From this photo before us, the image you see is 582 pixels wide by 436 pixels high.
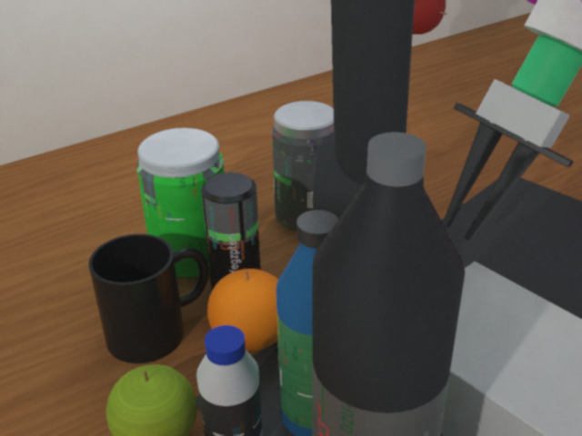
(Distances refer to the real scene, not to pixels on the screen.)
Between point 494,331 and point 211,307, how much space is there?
0.824 feet

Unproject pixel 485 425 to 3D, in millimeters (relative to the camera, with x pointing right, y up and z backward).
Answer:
(150, -160, -553)

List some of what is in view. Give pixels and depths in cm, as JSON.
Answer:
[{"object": "bottle", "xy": [386, 303], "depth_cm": 38.1}, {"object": "can", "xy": [230, 224], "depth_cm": 67.9}]

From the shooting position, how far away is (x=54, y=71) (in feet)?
3.194

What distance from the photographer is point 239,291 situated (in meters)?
0.650

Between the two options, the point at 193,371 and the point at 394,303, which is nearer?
the point at 394,303

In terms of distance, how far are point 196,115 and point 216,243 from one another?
0.459 meters

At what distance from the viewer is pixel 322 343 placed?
16.74 inches

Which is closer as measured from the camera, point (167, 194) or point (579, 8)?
point (579, 8)

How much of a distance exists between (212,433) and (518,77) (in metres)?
0.400

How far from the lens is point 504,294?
0.633 m

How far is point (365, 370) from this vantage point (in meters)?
0.409

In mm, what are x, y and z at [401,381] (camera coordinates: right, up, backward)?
(63, -93, -410)

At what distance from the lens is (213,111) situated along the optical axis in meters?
1.122

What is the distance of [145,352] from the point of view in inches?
26.33

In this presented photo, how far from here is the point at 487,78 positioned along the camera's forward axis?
3.967 ft

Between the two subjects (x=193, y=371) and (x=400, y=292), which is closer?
(x=400, y=292)

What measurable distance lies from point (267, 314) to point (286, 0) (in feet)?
2.132
